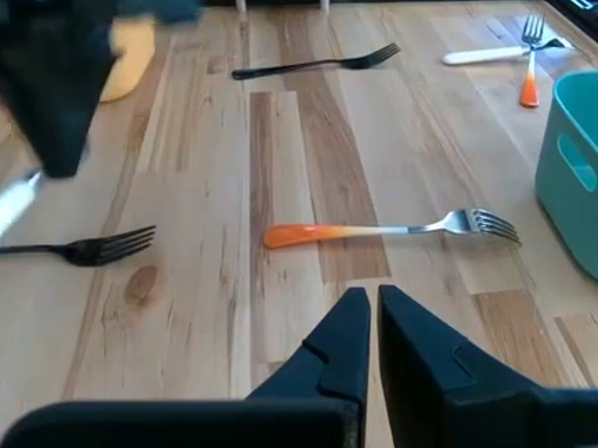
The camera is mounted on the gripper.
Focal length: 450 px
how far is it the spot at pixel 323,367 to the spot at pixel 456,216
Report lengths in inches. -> 10.0
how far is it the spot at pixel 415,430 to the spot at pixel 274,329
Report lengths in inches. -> 7.5
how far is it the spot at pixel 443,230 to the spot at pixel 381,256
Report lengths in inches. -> 1.9
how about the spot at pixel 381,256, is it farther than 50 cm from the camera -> No.
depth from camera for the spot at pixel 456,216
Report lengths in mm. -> 297
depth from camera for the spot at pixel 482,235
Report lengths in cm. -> 30.1
